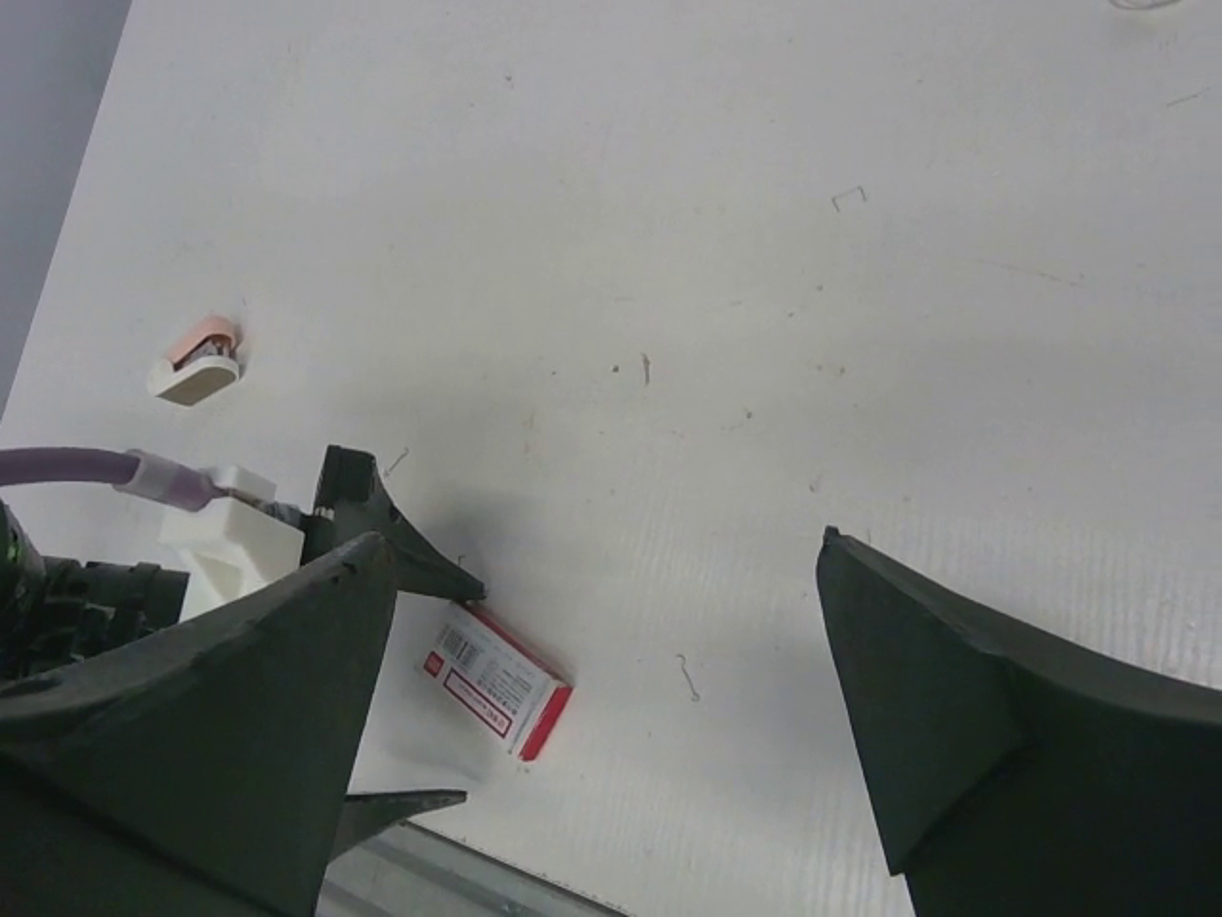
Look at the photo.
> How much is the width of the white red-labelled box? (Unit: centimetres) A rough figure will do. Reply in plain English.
From the image, the width of the white red-labelled box is estimated at 4 cm.
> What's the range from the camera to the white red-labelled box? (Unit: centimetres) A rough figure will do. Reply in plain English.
The distance between the lens and the white red-labelled box is 34 cm.
